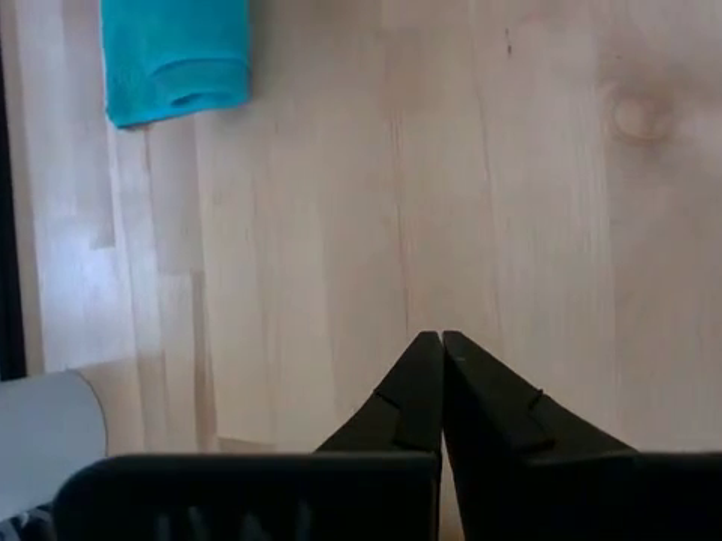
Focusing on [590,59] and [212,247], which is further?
[212,247]

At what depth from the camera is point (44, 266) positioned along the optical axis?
42.4 centimetres

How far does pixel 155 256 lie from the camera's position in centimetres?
34.4

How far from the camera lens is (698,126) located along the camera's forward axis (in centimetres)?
17.4

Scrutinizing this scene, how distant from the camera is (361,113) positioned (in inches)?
9.90

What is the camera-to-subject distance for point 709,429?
0.175 m

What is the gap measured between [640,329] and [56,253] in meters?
0.429

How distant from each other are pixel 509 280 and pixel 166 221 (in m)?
0.236

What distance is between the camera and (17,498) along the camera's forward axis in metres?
0.331

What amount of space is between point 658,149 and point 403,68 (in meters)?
0.121

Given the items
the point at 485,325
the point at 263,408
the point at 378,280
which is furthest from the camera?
the point at 263,408

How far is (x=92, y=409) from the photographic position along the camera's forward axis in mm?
380

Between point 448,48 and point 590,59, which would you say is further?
point 448,48

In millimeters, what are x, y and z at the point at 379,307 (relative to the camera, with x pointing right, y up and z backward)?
(10, -19, -250)

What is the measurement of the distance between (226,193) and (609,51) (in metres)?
0.220

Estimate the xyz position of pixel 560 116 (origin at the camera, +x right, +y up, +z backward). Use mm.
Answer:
(84, 65, -200)

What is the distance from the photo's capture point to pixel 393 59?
0.790 feet

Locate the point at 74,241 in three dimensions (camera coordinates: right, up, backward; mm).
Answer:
(-228, 23, -398)

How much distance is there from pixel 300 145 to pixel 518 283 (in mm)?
142

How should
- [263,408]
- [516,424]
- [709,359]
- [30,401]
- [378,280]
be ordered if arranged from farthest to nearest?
[30,401] > [263,408] > [378,280] > [709,359] > [516,424]

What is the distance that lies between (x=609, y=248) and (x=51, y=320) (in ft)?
1.414

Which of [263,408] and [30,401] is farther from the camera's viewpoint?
[30,401]

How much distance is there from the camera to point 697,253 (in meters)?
0.176
